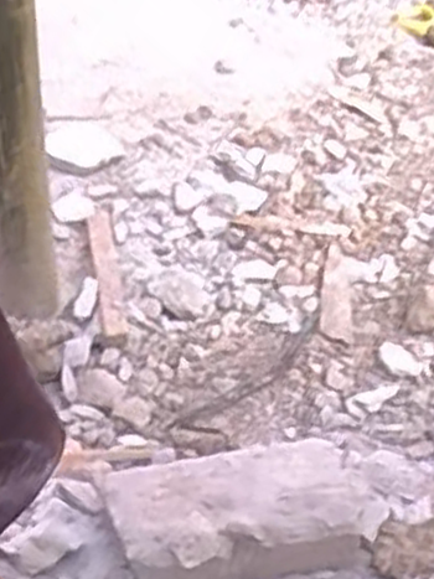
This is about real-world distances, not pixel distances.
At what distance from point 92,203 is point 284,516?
487 mm

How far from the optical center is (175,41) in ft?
4.408

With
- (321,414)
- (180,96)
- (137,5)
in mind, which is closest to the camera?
(321,414)

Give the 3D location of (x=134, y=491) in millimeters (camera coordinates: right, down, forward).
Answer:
(-70, 173, 785)

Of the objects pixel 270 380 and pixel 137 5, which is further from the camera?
pixel 137 5

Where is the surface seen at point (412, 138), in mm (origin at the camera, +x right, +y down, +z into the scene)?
(252, -194, 1225)

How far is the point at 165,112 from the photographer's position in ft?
4.036

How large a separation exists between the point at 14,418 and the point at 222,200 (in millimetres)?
757

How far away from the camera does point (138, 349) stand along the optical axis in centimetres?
95.9

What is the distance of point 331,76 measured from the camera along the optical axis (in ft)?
4.266

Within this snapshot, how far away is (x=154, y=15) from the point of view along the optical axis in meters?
1.396

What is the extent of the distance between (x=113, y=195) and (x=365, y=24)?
1.776 ft

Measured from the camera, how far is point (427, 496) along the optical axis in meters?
0.826

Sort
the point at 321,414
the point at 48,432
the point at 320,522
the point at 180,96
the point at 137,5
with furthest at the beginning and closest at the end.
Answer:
the point at 137,5, the point at 180,96, the point at 321,414, the point at 320,522, the point at 48,432

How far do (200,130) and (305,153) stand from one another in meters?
0.137

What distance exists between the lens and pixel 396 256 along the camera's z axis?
41.72 inches

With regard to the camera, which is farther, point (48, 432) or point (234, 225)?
point (234, 225)

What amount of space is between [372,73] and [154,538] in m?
0.811

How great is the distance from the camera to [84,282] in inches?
38.84

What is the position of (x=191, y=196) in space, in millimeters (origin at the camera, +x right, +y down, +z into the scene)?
(-30, -109, 1107)

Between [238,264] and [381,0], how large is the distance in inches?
25.98

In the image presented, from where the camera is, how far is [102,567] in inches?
31.30

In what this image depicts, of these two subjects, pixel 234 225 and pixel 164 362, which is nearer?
pixel 164 362
